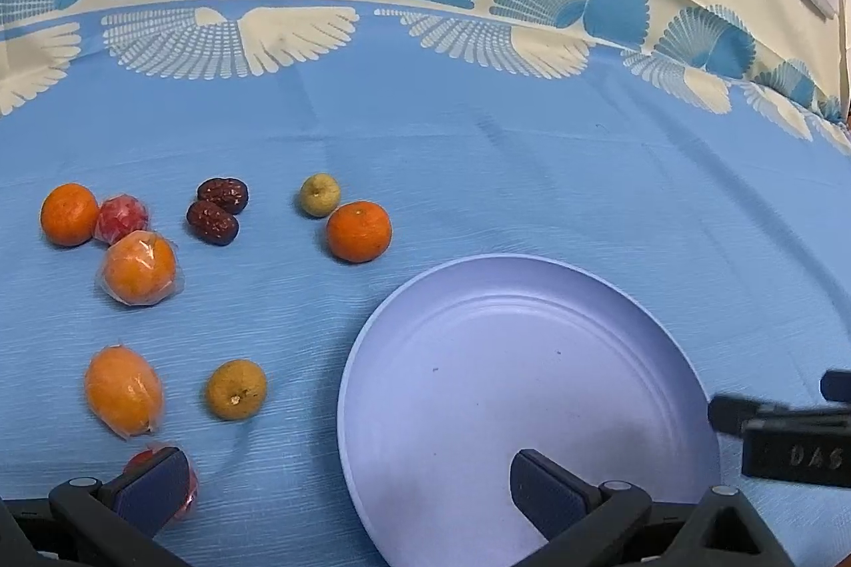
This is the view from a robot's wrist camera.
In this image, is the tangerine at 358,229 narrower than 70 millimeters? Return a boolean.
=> True
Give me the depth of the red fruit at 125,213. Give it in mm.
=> 257
